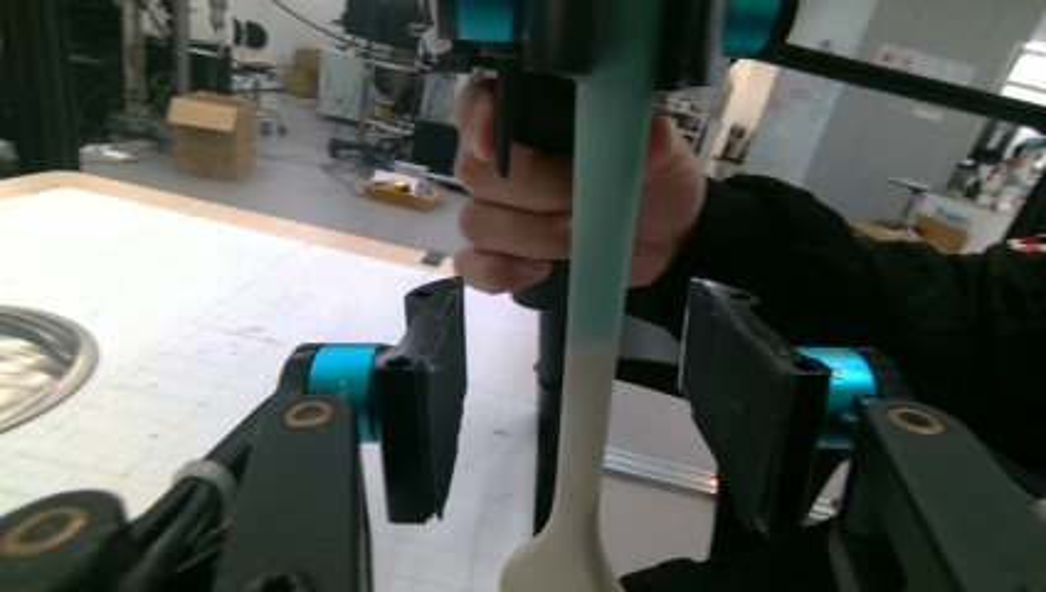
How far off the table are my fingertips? 16.2 cm
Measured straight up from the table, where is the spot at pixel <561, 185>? 17.9 cm
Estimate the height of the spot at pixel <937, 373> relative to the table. 11.5 cm
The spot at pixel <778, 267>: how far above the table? 15.2 cm
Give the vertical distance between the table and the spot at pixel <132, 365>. 0.0 cm
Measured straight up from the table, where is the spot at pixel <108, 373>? 0.0 cm
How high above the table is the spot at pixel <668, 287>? 13.3 cm
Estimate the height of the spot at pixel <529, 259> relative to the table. 14.9 cm
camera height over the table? 21.0 cm
